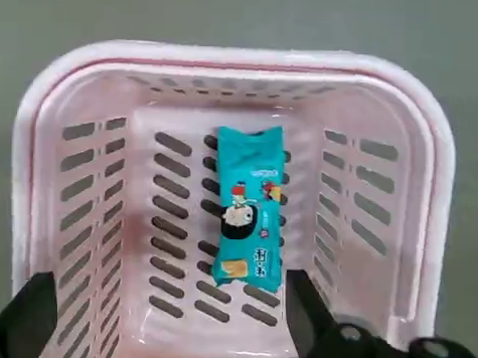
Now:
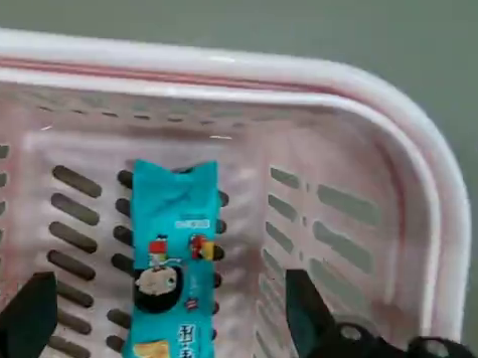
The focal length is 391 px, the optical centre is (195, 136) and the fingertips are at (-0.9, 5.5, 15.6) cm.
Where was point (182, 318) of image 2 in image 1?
[257, 243]
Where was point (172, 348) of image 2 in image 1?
[250, 265]
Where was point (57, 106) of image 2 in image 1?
[167, 87]
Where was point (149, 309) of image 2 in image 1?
[232, 236]
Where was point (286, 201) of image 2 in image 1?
[337, 155]
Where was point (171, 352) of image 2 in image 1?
[249, 268]
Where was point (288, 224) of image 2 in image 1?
[338, 172]
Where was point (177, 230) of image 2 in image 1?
[252, 177]
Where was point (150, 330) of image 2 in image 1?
[233, 251]
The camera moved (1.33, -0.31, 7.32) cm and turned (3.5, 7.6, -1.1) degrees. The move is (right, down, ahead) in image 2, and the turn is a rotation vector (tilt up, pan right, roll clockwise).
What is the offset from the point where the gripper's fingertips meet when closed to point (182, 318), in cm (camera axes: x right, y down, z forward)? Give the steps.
In image 1: (257, 243)
Lens distortion: small
With the camera's turn undone = (257, 243) rotated by (-3.5, -7.6, 1.1) degrees = (203, 268)
Parallax in y = 268 - 318 = -50 px
Pixels from centre = 268 - 136 = 132 px
Depth = (focal length * move down - pixels from centre * move ahead) / parallax = (391 * (-0.31) - 132 * 7.32) / (-50) = (-121.21 - 966.24) / (-50) = -1087.45 / (-50) = 21.7 cm
Right of the camera = (x - centre x) * depth / focal length = (182 - 195) * 21.7 / 391 = -0.7 cm
Down from the camera = (y - centre y) * depth / focal length = (318 - 136) * 21.7 / 391 = 10.1 cm
From the fingertips = (right, down, depth) - fingertips = (-0.7, 10.1, 21.7) - (-0.9, 5.5, 15.6) = (0.2, 4.6, 6.1) cm
Would the fingertips close on that exact spot? no
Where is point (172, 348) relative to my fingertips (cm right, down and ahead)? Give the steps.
In image 1: (250, 265)
Lens distortion: small
With the camera's turn undone = (250, 265) rotated by (-3.5, -7.6, 1.1) degrees = (196, 291)
Parallax in y = 291 - 348 = -57 px
Pixels from centre = 291 - 136 = 155 px
Depth = (focal length * move down - pixels from centre * move ahead) / parallax = (391 * (-0.31) - 155 * 7.32) / (-57) = (-121.21 - 1134.6) / (-57) = -1255.81 / (-57) = 22.0 cm
Right of the camera = (x - centre x) * depth / focal length = (172 - 195) * 22.0 / 391 = -1.3 cm
Down from the camera = (y - centre y) * depth / focal length = (348 - 136) * 22.0 / 391 = 11.9 cm
From the fingertips = (right, down, depth) - fingertips = (-1.3, 11.9, 22.0) - (-0.9, 5.5, 15.6) = (-0.4, 6.4, 6.4) cm
Would the fingertips close on that exact spot? no
